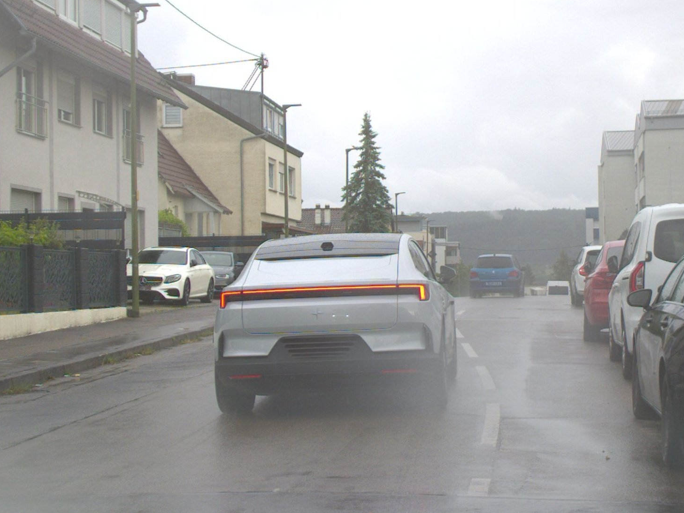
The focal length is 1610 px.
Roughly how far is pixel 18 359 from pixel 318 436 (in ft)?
30.3

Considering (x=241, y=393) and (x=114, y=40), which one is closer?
(x=241, y=393)

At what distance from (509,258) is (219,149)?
743 inches

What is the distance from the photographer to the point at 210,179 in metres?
68.3

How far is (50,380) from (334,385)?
283 inches

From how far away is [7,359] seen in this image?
20729 millimetres

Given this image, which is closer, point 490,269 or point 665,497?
point 665,497

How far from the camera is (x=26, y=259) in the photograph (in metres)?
27.8

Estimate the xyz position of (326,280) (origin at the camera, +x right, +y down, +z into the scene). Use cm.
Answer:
(-12, 19, 1279)

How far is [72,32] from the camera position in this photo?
37.8 metres

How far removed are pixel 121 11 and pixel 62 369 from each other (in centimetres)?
2645

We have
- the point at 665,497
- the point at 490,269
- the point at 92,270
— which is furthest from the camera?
the point at 490,269

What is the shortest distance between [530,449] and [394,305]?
6.06 feet

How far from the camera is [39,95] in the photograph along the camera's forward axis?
121 ft

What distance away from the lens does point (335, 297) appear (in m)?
12.7

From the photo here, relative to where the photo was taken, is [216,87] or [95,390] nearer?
[95,390]

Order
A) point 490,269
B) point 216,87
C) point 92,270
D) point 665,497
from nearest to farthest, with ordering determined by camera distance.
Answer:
point 665,497
point 92,270
point 490,269
point 216,87

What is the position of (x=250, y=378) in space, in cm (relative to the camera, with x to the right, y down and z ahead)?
(-73, 96, 1274)

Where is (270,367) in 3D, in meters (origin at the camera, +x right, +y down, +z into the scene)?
(-0.57, 0.87, 12.68)

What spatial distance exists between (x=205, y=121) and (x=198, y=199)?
248 inches

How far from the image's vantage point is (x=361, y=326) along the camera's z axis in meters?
12.6

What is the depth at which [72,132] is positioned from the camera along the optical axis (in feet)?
130

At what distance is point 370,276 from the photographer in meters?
13.0
